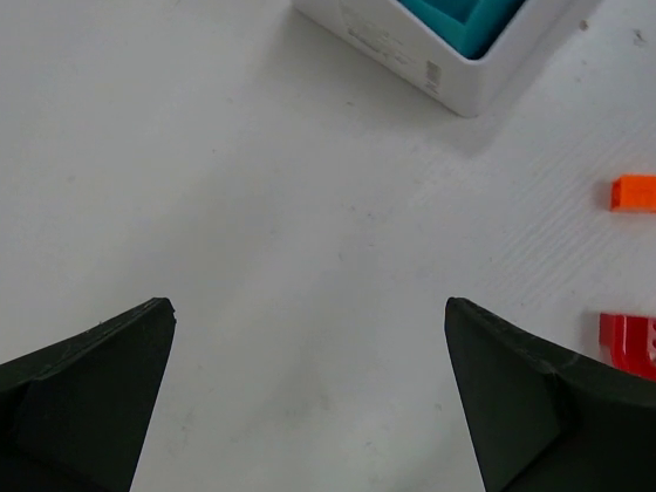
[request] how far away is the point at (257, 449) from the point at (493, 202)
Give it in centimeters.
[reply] 20.0 cm
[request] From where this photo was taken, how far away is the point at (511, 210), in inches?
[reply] 9.8 in
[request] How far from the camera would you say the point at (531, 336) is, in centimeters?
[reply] 10.6 cm
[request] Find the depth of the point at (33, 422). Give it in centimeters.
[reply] 7.9 cm
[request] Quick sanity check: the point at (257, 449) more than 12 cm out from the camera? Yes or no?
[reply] yes
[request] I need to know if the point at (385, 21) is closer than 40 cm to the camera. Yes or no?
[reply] yes
